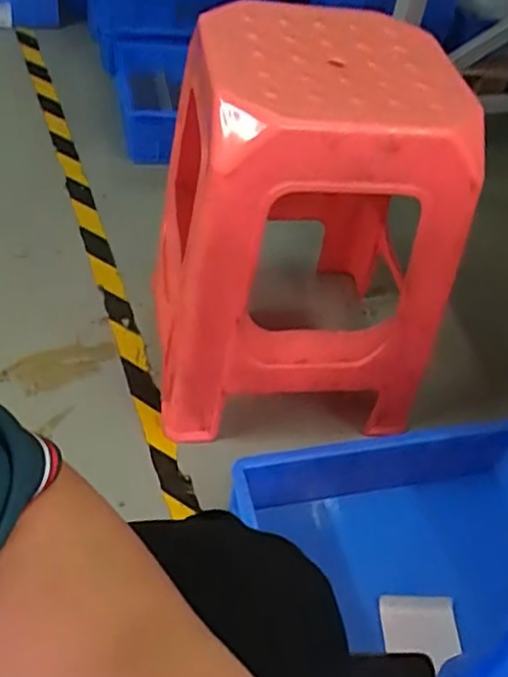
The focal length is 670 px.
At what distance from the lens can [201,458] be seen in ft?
3.050

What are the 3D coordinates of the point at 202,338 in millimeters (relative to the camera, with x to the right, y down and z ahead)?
(-64, 1, 829)

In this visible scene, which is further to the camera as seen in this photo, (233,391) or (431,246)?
(233,391)

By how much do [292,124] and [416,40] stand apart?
0.255m

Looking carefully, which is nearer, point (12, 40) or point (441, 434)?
point (441, 434)

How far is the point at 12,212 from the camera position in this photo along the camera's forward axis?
1.184 metres

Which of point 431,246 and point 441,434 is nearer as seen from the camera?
point 431,246

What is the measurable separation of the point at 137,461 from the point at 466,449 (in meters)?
0.430

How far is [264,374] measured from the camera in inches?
32.87

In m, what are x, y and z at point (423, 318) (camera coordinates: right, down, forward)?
(0.207, -0.024, 0.817)

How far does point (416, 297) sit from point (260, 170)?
260 mm

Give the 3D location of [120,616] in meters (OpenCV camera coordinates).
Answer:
(-0.054, 0.112, 0.266)

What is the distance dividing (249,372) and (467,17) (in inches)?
48.91

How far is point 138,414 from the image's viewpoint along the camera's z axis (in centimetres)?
91.8

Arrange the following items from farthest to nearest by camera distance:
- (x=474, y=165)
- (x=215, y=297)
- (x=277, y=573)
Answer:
(x=215, y=297)
(x=474, y=165)
(x=277, y=573)

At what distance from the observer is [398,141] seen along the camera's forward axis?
2.188 feet

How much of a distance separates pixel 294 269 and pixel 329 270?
60 millimetres

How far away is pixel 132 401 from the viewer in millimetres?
938

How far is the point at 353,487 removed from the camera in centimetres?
86.2

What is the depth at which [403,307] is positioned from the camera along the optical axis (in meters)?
0.798

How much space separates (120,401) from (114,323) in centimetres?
13.7

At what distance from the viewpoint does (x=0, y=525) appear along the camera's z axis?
0.281m

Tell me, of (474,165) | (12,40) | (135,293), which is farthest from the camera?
(12,40)
